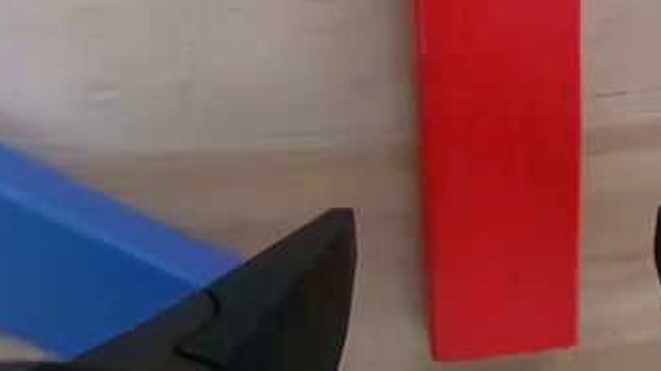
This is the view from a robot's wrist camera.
### Tell me how far into the scene the spot at pixel (179, 366) sits, measured from the camera.
Approximately 6.3 centimeters

### What's the straight distance from the spot at pixel (156, 337) over to the spot at pixel (467, 43)?
Approximately 6.5 centimeters

### Depth estimate for the spot at pixel (300, 2), please.
Approximately 11.5 centimeters

### How far off is the spot at pixel (158, 348) from whoever took this picture?
Approximately 6.7 centimeters

### I want to know how far the spot at pixel (467, 43) is from the camera.
Approximately 10.3 centimeters

### Distance of the spot at pixel (629, 98) from the lens?
Approximately 11.7 centimeters

